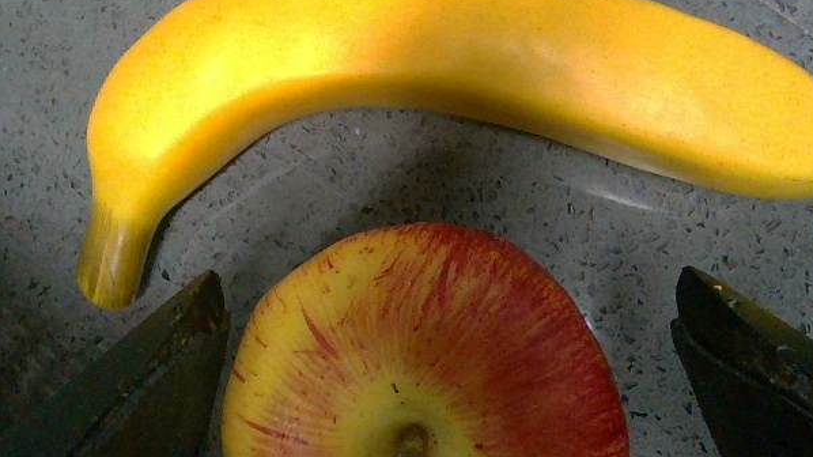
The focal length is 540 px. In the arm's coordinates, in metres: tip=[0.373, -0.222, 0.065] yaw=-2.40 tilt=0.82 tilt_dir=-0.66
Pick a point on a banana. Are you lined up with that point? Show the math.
Banana: at (600, 70)
Spot straight below the gripper: (437, 277)
Gap right in the image ≈ 0.036 m
Gap up in the image ≈ 0.045 m
Image right, in the arm's axes = (cos(yaw), sin(yaw)) = (cos(-2.40), sin(-2.40)) = (-0.737, -0.675)
Image up, in the arm's axes = (-sin(yaw), cos(yaw)) = (0.675, -0.737)
Move = gap right × image right + gap up × image up = 0.036 × (-0.737, -0.675) + 0.045 × (0.675, -0.737) = (0.004, -0.057) m
New position = tip + move = (0.373, -0.222) + (0.004, -0.057) = (0.377, -0.279) m
Distance to move = √(0.004² + (-0.057)²) = 0.057 m
Lined up (within 0.02 m)? 0.057 ≥ 0.02, so no
